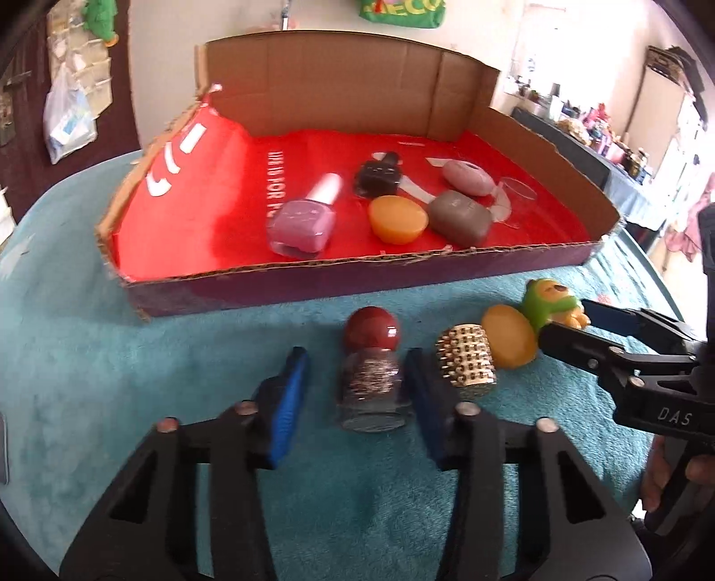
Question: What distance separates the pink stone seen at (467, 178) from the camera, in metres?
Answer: Roughly 0.225 m.

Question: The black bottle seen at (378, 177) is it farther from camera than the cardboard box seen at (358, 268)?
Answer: Yes.

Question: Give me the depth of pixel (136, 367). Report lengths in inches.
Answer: Roughly 4.0 in.

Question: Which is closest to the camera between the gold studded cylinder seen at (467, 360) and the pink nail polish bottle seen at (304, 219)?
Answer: The gold studded cylinder.

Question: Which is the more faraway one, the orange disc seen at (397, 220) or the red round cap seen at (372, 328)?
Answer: The orange disc.

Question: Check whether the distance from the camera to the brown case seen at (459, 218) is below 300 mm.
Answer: Yes.

